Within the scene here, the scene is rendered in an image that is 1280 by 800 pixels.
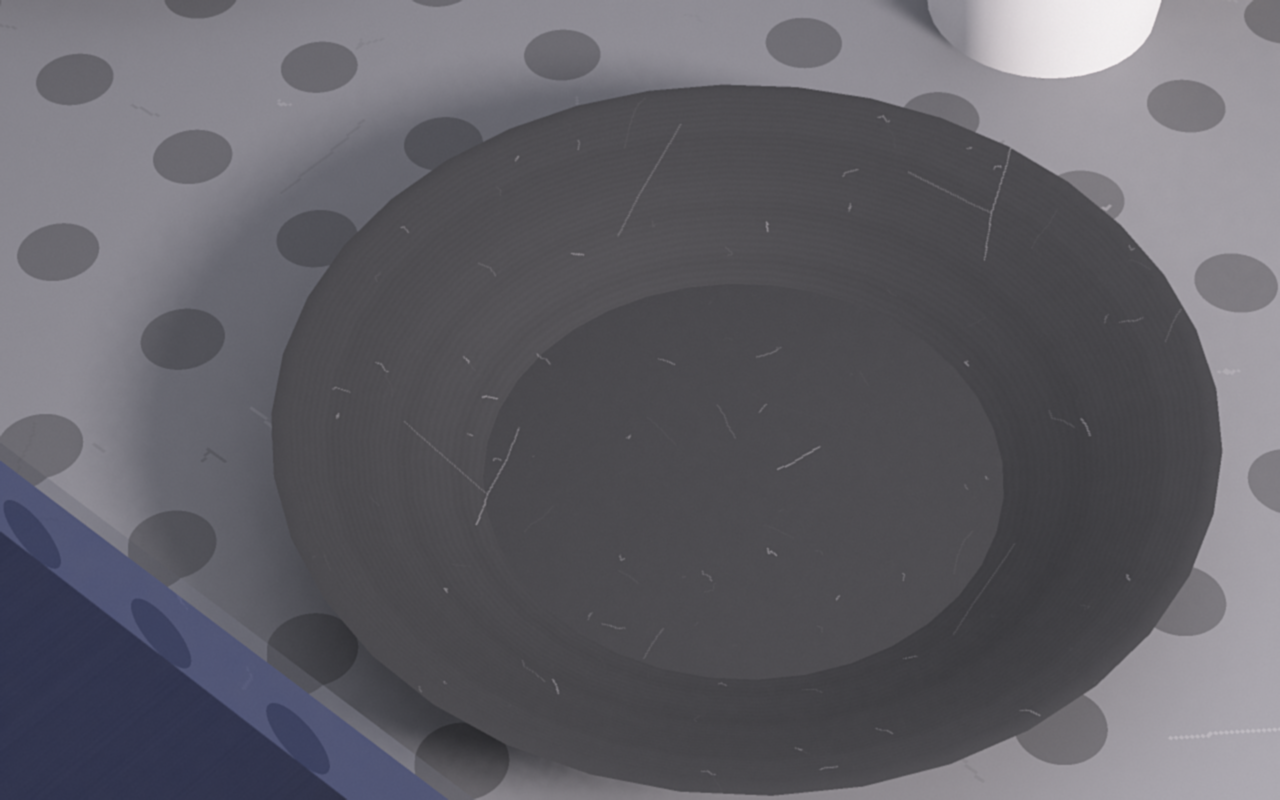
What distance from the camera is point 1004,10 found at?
0.593m

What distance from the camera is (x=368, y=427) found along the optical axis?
52.3 centimetres

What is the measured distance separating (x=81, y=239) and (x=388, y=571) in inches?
4.70

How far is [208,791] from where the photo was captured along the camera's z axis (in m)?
1.426

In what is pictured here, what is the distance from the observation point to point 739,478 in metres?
0.528

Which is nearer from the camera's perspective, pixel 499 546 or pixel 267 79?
pixel 499 546

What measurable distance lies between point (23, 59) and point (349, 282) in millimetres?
117

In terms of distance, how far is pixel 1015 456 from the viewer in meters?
0.530

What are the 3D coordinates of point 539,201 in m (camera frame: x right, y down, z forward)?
(-0.019, -0.038, 0.560)

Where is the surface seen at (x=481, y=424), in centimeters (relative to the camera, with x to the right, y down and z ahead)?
(-2.9, 0.4, 53.6)

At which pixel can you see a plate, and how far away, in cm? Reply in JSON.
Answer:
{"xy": [746, 440], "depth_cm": 53.4}

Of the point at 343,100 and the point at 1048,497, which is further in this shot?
the point at 343,100

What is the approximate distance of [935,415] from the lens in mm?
538

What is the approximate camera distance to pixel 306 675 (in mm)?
505

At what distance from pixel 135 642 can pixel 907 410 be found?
0.826m

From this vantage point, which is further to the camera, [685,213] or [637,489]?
[685,213]

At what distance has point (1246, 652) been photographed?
50.6cm

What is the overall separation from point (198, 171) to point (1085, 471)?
0.628ft
